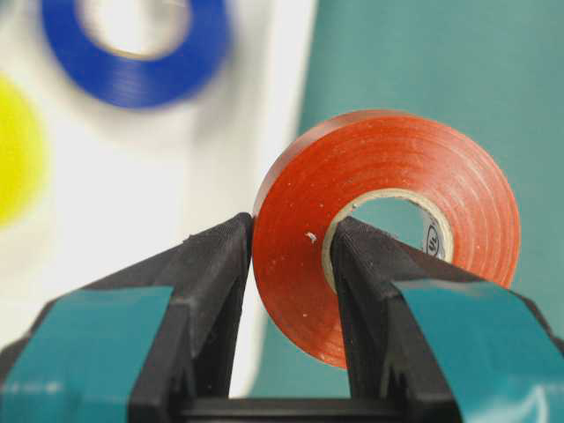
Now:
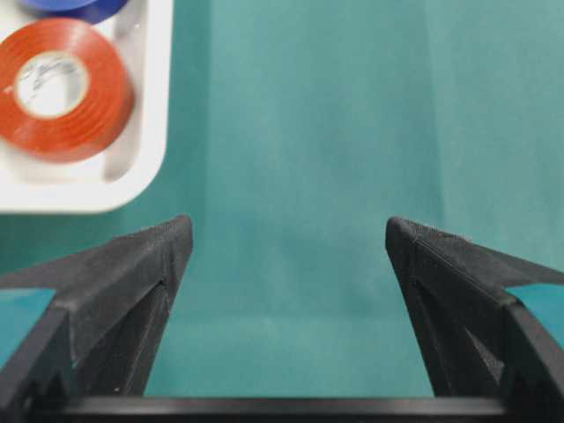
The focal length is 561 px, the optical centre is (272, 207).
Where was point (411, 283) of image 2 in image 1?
on the gripper
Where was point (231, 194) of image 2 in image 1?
[303, 378]
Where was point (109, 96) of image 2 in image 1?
hidden
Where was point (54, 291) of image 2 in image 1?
on the gripper
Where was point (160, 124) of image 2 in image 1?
[246, 344]
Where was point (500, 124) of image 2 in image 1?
out of view
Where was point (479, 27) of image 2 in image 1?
out of view
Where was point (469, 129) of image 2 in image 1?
out of view
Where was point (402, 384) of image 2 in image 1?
out of view
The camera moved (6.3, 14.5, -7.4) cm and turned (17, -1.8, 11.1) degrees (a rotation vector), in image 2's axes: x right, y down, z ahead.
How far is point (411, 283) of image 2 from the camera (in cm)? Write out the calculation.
In image 1: it moves with the camera, so can't triangulate
Depth ~ 14.5 cm
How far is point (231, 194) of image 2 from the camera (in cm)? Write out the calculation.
In image 1: (303, 378)
Lens distortion: small
Without the rotation = (303, 378) rotated by (-17, 1.8, -11.1) degrees = (382, 571)
Shift in y = 571 - 194 = 377 px
Pixels from centre = 571 - 207 = 364 px
Depth = (focal length * move down - pixels from centre * move ahead) / shift = (561 * 14.5 - 364 * (-7.4)) / 377 = (8134.5 - (-2693.6)) / 377 = 10828.1 / 377 = 28.7 cm
